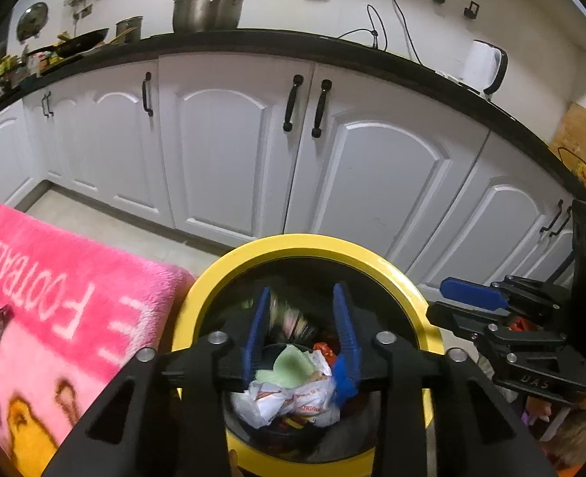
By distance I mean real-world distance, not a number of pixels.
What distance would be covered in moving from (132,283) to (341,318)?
0.532ft

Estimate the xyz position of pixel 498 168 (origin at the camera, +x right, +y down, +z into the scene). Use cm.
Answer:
(47.1, -15.9, 38.9)

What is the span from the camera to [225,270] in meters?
0.24

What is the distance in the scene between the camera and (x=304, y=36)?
0.32m

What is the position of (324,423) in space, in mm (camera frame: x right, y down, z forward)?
(47, 291, 297)

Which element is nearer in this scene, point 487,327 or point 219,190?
point 487,327

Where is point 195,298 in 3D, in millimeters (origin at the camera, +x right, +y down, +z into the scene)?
(-94, 57, 214)

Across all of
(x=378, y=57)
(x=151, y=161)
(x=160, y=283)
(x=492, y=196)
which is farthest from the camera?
(x=151, y=161)

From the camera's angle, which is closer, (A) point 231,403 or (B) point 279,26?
(A) point 231,403

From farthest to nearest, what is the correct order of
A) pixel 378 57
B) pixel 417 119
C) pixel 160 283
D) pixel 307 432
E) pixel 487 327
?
pixel 417 119
pixel 378 57
pixel 307 432
pixel 160 283
pixel 487 327

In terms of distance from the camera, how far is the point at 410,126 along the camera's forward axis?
0.41 m

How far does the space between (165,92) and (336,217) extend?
1.810ft

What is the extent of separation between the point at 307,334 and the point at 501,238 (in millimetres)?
597

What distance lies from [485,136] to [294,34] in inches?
17.15

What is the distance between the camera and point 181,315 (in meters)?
0.20

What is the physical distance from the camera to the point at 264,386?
26.0 centimetres

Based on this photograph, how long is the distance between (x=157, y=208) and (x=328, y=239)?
27.80 inches

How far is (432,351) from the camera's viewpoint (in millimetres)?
204

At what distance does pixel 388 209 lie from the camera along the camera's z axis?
55.2 centimetres

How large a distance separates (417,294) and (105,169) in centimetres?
102.7

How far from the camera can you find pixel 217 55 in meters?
0.39

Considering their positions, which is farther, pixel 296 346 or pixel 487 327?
pixel 296 346

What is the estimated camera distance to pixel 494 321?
0.346ft
